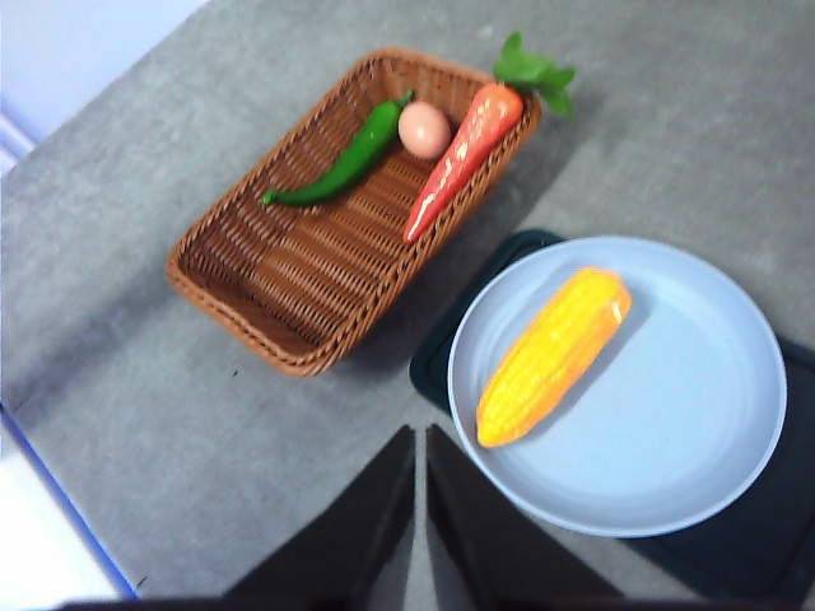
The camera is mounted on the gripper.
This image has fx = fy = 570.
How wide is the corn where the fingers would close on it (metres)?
0.043 meters
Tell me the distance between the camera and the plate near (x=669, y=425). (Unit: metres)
0.354 meters
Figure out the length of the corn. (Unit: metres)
0.136 meters
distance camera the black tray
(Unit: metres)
0.314 meters
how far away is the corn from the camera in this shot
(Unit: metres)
0.351 meters
